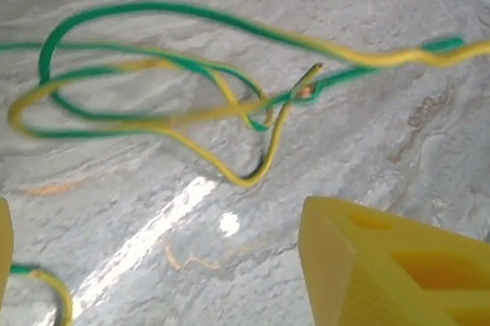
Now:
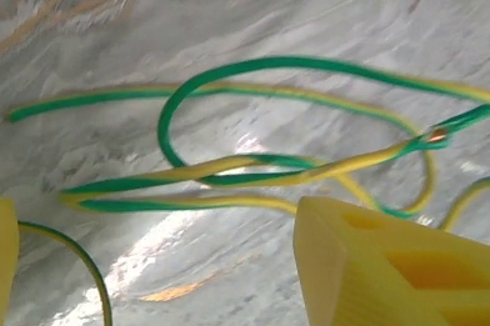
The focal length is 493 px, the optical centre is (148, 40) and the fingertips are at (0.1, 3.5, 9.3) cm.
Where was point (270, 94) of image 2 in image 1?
[136, 49]
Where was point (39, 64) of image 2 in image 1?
out of view
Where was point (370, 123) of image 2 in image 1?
[226, 77]
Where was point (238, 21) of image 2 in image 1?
out of view
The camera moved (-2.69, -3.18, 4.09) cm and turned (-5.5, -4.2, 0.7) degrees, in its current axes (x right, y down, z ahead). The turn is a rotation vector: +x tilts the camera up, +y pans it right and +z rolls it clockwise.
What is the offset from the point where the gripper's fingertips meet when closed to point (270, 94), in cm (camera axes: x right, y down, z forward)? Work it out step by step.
Same point in image 1: (136, 49)
Lens distortion: small
Corrected for the turn = (136, 49) rotated by (5.5, 4.2, -0.7) degrees = (172, 1)
Disparity in x = 172 - 270 = -98 px
Pixels from centre = 172 - 148 = 24 px
Depth = (focal length * move right - pixels from centre * move ahead) / disparity = (493 * (-2.69) - 24 * 4.09) / (-98) = (-1326.17 - 98.16) / (-98) = -1424.33 / (-98) = 14.5 cm
Right of the camera = (x - centre x) * depth / focal length = (270 - 148) * 14.5 / 493 = 3.6 cm
Down from the camera = (y - centre y) * depth / focal length = (94 - 40) * 14.5 / 493 = 1.6 cm
Offset = (right, down, depth) - fingertips = (3.6, 1.6, 14.5) - (0.1, 3.5, 9.3) = (3.5, -1.9, 5.2) cm
Between the fingers? no
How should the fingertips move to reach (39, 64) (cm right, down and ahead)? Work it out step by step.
Same point in image 1: out of view, so can't triangulate
Estimated depth: about 11.8 cm
Right of the camera = (x - centre x) * depth / focal length = (39 - 148) * 11.8 / 493 = -2.6 cm
Down from the camera = (y - centre y) * depth / focal length = (64 - 40) * 11.8 / 493 = 0.6 cm
Offset = (right, down, depth) - fingertips = (-2.6, 0.6, 11.8) - (0.1, 3.5, 9.3) = (-2.7, -2.9, 2.5) cm
Between the fingers? no
